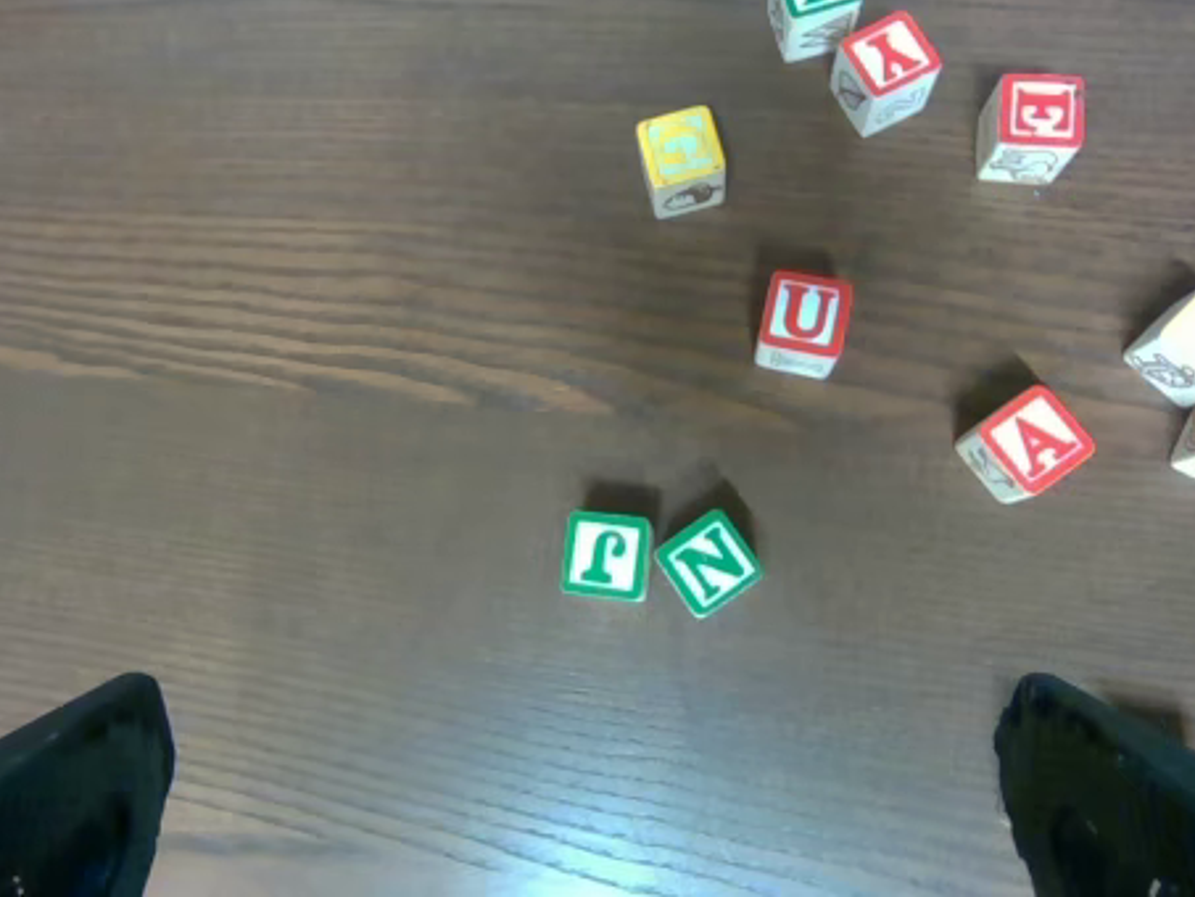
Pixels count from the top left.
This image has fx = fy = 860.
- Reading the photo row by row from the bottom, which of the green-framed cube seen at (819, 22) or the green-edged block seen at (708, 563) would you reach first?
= the green-edged block
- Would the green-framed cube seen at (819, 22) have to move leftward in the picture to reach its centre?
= yes
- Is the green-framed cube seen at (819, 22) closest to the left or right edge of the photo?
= right
